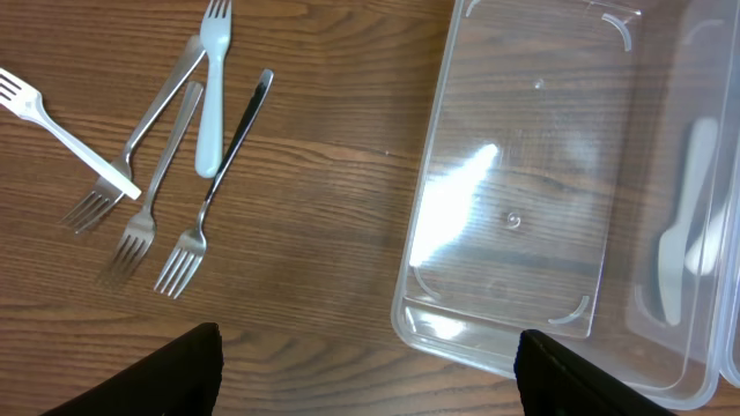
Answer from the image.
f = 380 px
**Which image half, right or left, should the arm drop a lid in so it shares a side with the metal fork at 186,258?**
left

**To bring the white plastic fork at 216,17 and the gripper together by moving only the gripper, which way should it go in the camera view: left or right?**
left

